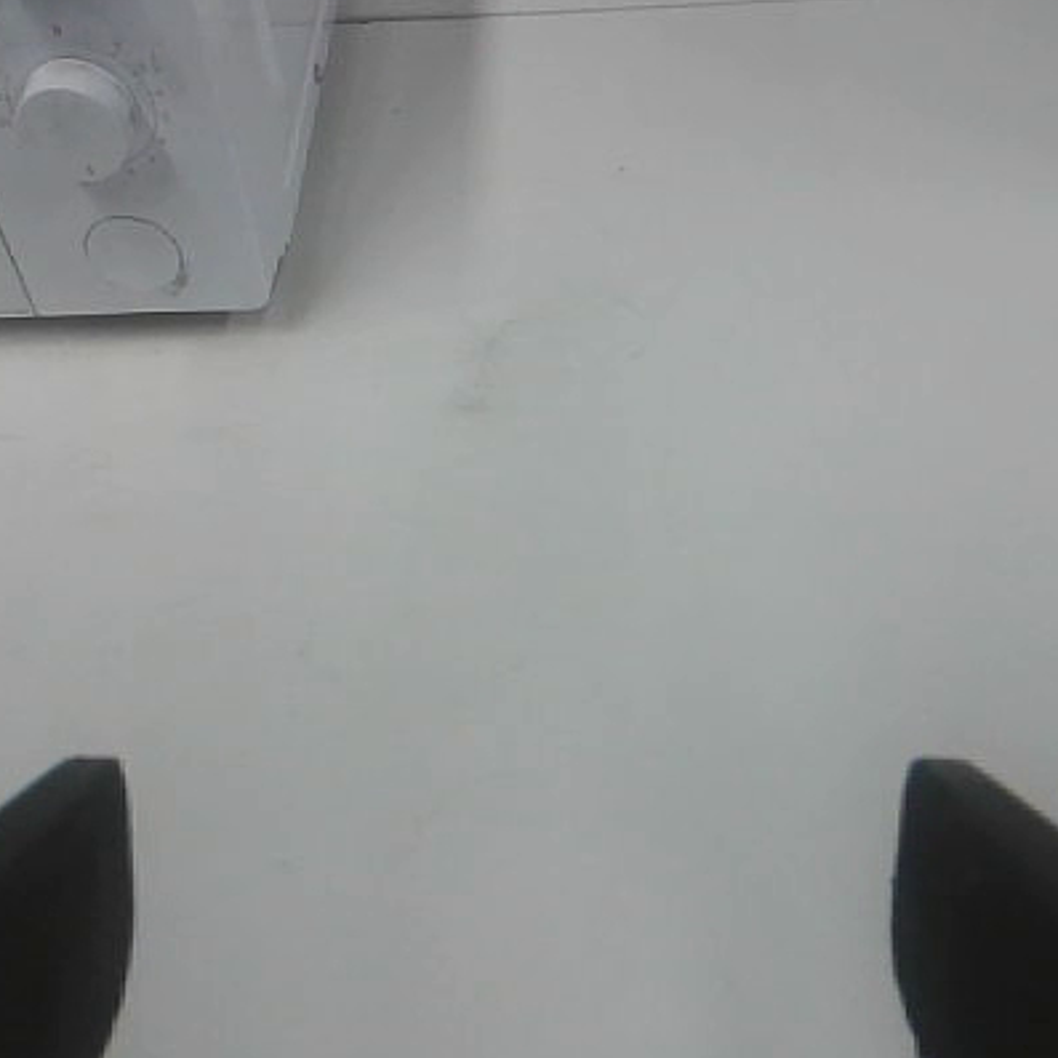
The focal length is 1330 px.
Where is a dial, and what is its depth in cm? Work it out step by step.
Location: (81, 115)
Endpoints: (53, 161), (112, 73)
Size in pixels = sqrt((112 - 53)^2 + (161 - 73)^2) = 106 px
Real size ≈ 3.6 cm
Distance = focal length * real size / size in pixels = 1330 * 3.6 / 106 = 45.2 cm
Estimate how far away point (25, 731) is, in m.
0.416
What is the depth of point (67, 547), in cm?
46.6
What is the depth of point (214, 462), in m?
0.491
